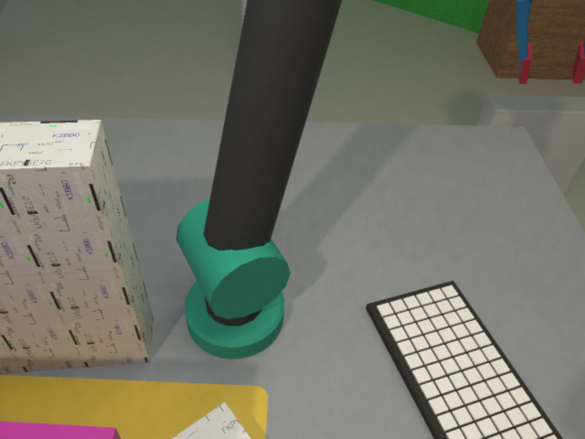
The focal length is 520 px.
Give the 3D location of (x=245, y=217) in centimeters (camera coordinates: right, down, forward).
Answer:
(-4.5, -0.2, 49.5)

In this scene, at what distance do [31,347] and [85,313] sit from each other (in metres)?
0.09

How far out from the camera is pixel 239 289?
21.08 inches

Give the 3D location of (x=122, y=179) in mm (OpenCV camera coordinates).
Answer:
(-275, -64, 835)

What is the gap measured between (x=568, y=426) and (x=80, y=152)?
581 mm

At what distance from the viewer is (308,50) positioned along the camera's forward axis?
397mm

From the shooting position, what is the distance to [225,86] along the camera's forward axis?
2793 millimetres

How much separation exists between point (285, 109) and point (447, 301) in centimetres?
37.9

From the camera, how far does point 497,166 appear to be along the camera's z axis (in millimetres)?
900

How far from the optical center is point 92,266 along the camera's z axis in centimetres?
48.1

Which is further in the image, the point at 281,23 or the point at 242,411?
the point at 242,411

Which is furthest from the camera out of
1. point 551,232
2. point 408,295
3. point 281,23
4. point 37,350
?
point 551,232

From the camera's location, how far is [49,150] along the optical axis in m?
0.41

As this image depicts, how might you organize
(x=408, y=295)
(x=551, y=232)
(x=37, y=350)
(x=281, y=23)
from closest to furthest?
(x=281, y=23)
(x=37, y=350)
(x=408, y=295)
(x=551, y=232)

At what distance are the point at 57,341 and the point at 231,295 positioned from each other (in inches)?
7.89

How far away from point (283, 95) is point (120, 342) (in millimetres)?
339

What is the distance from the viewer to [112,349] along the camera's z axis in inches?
23.03

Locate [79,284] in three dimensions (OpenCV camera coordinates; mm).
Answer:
(-205, 63, 497)

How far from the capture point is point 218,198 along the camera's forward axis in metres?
0.50

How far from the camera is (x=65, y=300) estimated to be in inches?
20.15

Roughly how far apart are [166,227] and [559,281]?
0.57 meters

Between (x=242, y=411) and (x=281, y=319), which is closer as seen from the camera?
(x=242, y=411)

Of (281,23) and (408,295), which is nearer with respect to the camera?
(281,23)
